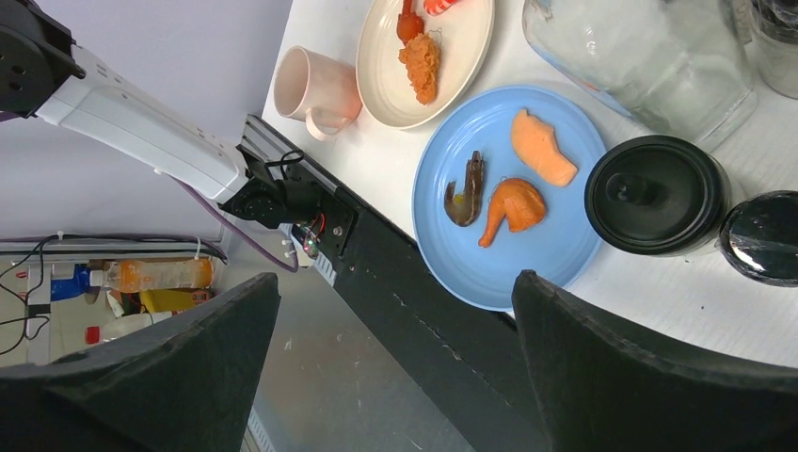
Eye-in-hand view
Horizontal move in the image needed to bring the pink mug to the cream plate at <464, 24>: right.
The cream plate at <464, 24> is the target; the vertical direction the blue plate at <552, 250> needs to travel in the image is up.
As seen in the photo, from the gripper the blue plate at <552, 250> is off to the right.
